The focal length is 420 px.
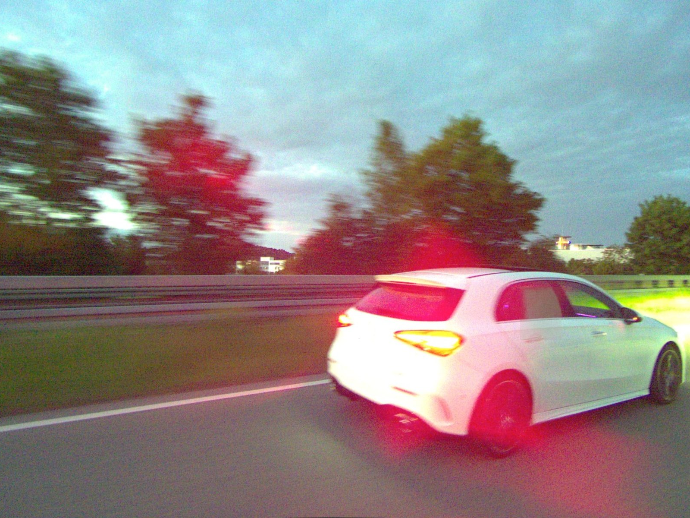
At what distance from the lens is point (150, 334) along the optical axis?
247 inches

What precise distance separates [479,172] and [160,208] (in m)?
18.6

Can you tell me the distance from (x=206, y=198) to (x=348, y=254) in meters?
9.56

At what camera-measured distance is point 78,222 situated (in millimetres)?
17287

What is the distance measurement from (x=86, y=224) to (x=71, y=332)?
13268 mm

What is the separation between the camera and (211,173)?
72.2 ft

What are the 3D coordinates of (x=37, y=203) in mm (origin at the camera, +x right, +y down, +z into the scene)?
(-12339, -2151, 16829)

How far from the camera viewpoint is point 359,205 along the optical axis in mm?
24035

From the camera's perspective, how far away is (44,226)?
16.7 metres

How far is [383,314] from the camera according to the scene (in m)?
2.85

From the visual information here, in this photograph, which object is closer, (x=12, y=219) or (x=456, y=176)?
(x=12, y=219)

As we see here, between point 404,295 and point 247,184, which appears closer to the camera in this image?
point 404,295

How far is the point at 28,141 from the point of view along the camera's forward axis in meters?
15.2

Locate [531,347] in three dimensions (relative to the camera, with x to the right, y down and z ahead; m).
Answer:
(1.50, 0.68, 3.45)

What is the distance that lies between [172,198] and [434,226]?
15.4 metres

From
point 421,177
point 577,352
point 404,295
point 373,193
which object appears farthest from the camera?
point 421,177

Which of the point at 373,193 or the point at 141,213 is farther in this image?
the point at 373,193

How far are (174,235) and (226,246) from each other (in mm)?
2591

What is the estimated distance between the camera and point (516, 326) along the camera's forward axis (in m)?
3.50

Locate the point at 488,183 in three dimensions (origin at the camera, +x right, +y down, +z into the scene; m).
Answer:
(8.82, -4.45, 26.36)

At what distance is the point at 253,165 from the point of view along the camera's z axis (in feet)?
70.0

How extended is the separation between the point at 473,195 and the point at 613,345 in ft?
78.9

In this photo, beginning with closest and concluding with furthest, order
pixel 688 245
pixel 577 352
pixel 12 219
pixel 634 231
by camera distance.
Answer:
1. pixel 577 352
2. pixel 12 219
3. pixel 688 245
4. pixel 634 231
